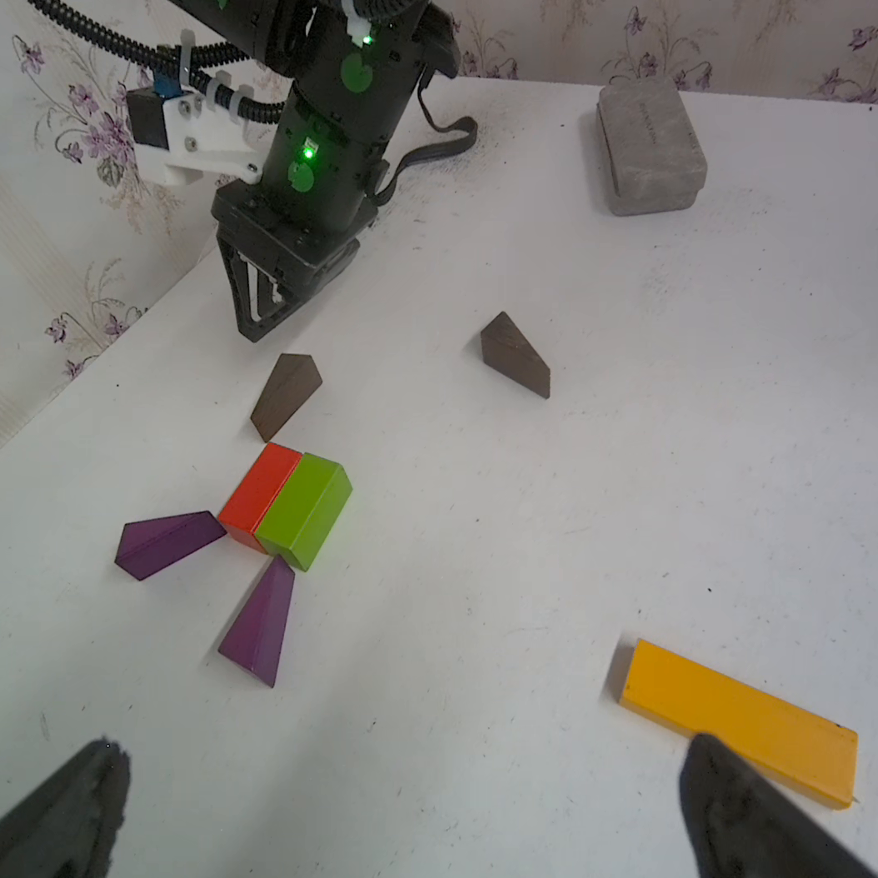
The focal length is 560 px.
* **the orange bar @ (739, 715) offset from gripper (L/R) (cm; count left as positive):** -15.0
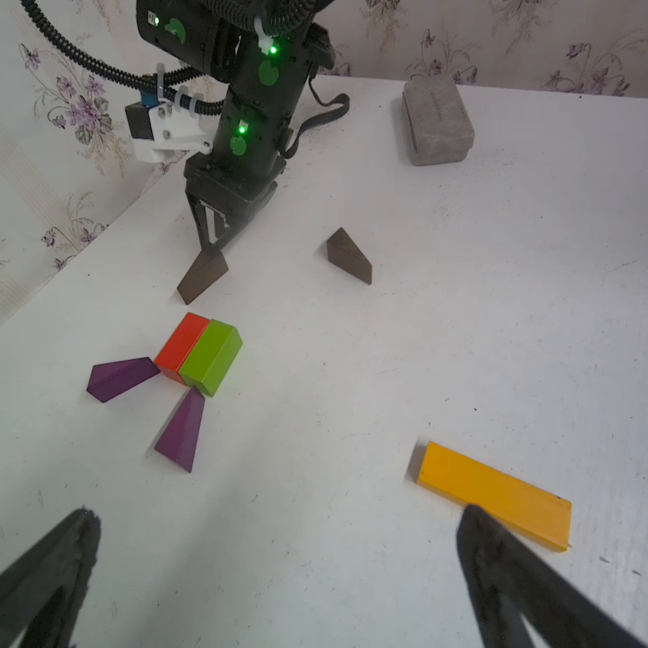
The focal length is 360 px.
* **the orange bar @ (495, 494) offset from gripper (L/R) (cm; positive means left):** -14.9
